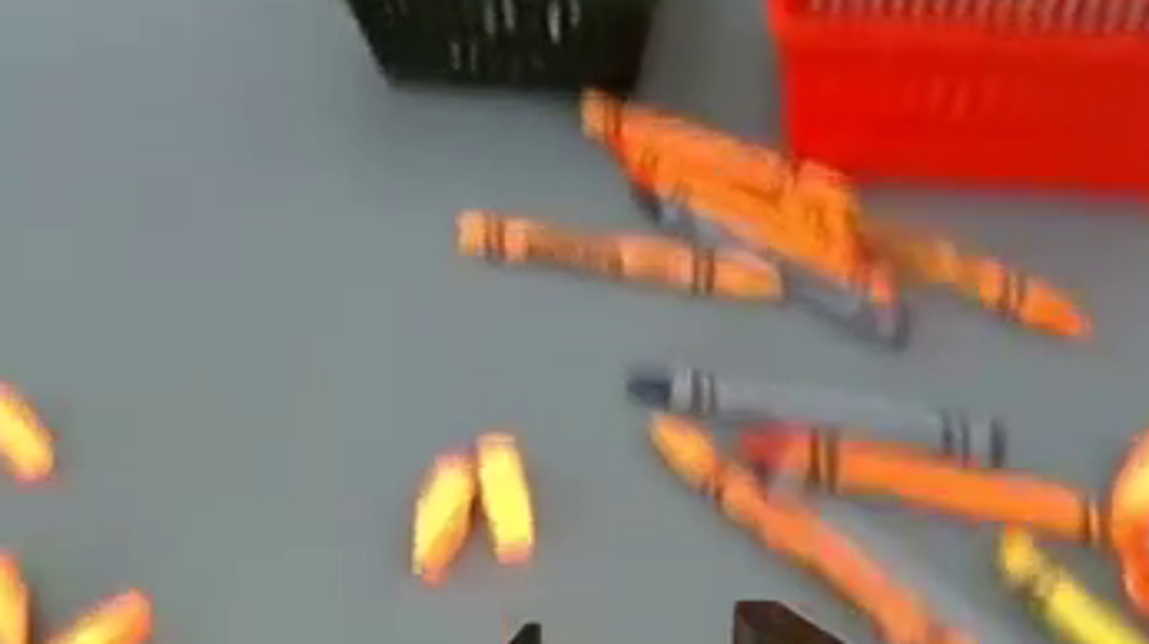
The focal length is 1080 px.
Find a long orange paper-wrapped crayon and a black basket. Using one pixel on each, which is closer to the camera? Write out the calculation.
Long orange paper-wrapped crayon: at (828, 459), depth ≈ 25.4 cm
Black basket: at (459, 4), depth ≈ 33.0 cm
Compare the depths: 25.4 < 33.0
Closer: long orange paper-wrapped crayon
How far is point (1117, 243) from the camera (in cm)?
30.4
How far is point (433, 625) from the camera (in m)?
0.237
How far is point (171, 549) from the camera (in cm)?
25.3
